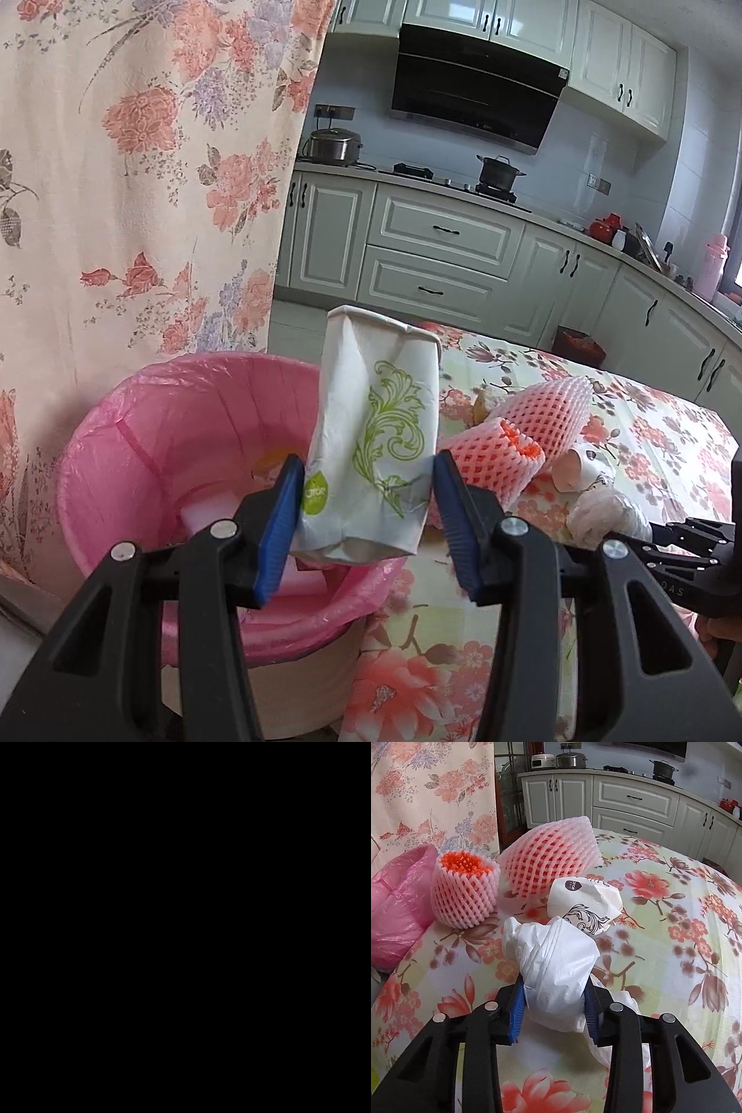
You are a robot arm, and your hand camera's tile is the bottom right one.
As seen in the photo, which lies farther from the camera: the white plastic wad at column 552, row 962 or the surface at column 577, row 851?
the surface at column 577, row 851

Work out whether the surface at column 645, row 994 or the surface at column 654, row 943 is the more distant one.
the surface at column 654, row 943

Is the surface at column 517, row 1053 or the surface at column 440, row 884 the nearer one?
the surface at column 517, row 1053

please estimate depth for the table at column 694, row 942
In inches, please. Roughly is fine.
7 inches

